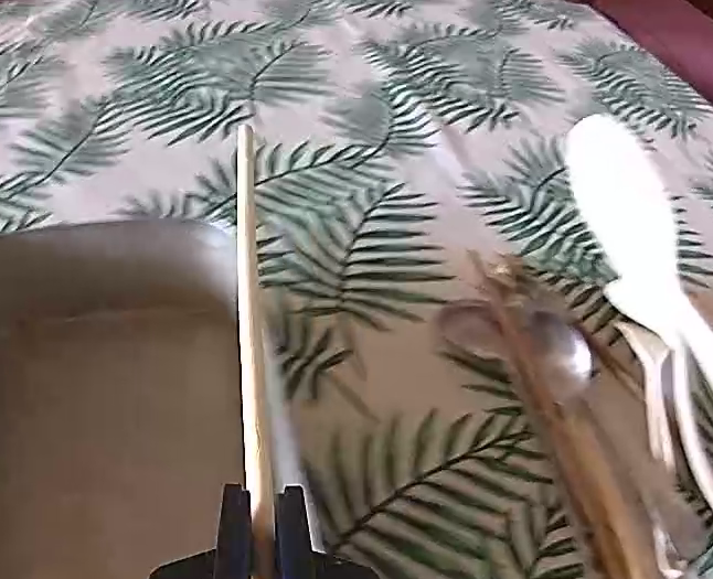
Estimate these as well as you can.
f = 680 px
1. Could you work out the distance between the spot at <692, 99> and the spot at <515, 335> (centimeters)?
Looks like 46.6 centimeters.
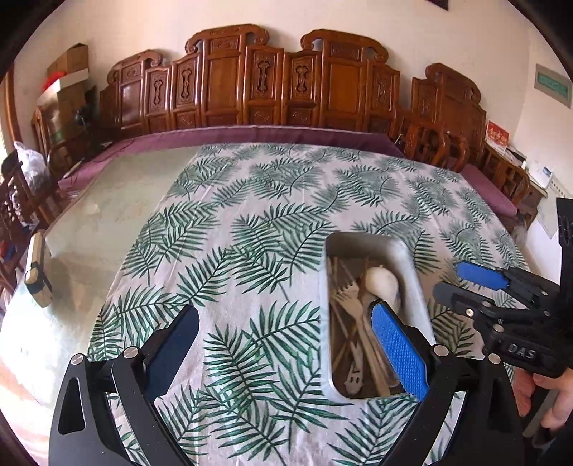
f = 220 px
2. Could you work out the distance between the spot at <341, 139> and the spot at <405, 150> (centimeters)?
Looks like 34.9 centimeters.
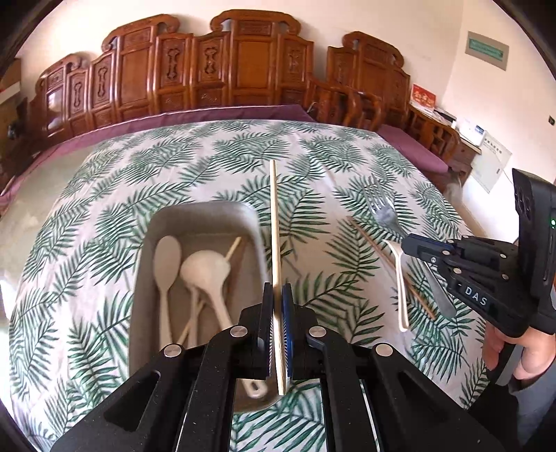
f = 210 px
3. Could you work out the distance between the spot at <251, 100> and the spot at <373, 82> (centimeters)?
Looks like 84.4 centimeters.
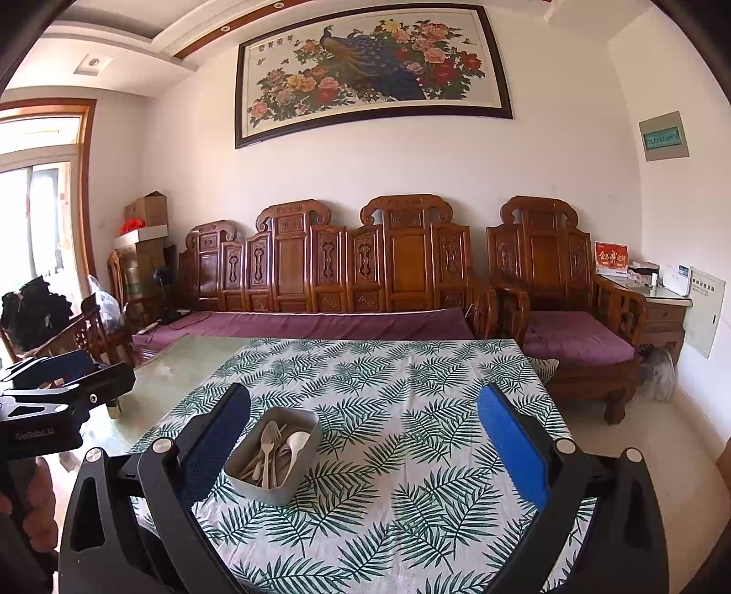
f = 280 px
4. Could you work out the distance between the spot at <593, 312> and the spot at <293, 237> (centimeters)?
Looks like 186.3 centimeters.
